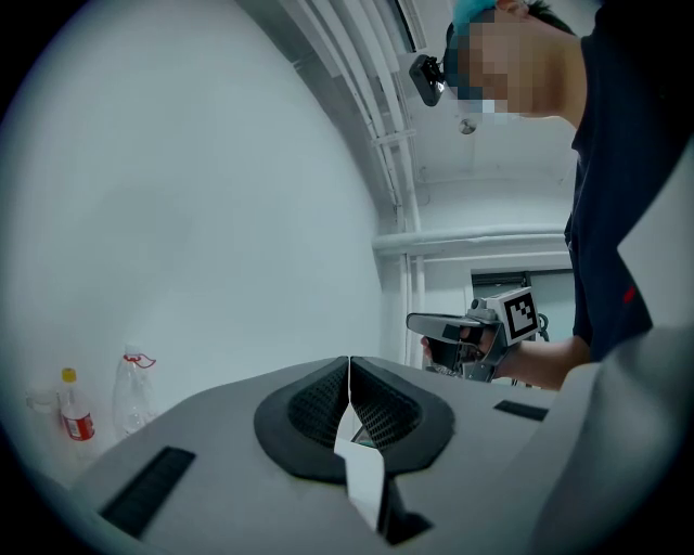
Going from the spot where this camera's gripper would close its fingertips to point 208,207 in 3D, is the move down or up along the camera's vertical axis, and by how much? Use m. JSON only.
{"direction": "up", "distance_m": 0.257}

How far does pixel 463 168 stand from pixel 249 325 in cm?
307.4

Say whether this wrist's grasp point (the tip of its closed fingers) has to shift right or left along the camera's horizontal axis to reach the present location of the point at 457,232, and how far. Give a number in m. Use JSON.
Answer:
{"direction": "right", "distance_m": 1.090}

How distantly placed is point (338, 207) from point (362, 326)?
3.342 ft

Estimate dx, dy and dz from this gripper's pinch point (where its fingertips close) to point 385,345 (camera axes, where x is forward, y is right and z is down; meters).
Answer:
(1.801, 0.453, 0.804)

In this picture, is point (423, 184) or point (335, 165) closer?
point (335, 165)

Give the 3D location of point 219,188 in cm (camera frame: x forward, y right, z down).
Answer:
(39.9, -40.5, -27.8)

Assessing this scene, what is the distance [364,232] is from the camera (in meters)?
1.634

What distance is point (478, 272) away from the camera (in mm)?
1775

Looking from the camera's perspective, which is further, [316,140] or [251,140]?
[316,140]

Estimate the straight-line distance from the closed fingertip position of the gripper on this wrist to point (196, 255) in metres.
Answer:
0.497

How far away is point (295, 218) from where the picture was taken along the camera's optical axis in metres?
0.735

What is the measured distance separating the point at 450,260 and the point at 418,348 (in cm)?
114.7

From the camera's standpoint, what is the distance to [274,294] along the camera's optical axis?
612mm

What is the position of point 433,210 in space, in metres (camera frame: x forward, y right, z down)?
(1.934, 1.120, -0.866)

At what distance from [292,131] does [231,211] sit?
0.624 meters

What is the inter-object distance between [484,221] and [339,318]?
2.097 meters

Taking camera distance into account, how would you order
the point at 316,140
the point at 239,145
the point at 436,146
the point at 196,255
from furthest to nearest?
the point at 436,146 → the point at 316,140 → the point at 239,145 → the point at 196,255

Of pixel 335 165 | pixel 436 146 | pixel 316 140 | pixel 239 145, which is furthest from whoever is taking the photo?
pixel 436 146

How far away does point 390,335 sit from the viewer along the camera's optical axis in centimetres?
192.9

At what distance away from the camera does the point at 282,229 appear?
66.1cm

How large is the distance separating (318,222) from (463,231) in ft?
4.716

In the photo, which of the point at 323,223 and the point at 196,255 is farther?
the point at 323,223

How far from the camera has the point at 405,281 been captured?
184.2 centimetres

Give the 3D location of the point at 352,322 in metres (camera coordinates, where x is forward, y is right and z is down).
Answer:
(1.245, 0.037, 0.361)

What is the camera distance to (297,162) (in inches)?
29.21

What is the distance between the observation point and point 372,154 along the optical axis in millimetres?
1938
